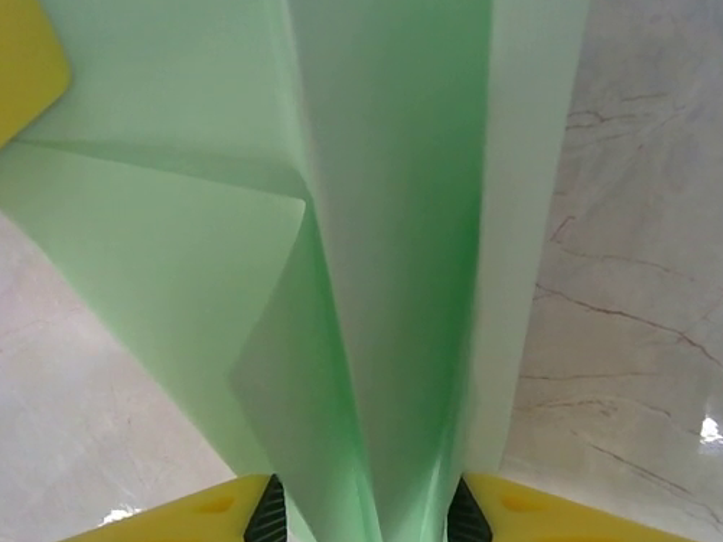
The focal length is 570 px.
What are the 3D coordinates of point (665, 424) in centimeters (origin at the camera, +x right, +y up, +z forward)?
(5.0, -2.5, 9.3)

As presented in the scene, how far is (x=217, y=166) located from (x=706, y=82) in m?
0.074

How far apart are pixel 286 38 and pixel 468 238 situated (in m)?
0.042

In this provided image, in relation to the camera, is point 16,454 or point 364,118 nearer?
point 364,118

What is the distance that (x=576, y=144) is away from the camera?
0.087 meters

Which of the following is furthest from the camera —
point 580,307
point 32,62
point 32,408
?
point 32,408

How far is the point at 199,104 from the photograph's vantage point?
0.090 m

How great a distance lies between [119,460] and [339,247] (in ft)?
0.274

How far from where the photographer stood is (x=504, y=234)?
0.297ft

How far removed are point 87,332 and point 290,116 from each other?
0.072 m

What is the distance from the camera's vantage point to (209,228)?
0.096m

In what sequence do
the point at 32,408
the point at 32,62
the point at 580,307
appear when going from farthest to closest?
the point at 32,408 → the point at 580,307 → the point at 32,62

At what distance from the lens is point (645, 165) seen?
84 millimetres

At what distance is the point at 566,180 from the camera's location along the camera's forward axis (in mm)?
88

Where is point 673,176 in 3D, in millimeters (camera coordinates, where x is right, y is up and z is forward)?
(46, 14, 84)

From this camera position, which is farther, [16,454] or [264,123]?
[16,454]

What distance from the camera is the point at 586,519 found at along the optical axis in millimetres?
71

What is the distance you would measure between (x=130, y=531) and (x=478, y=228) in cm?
6.5

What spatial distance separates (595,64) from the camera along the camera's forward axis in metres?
0.083

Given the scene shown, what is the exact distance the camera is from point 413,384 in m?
0.099

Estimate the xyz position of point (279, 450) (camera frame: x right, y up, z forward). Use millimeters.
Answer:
(-15, -33, 103)

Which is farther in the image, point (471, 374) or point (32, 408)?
point (32, 408)
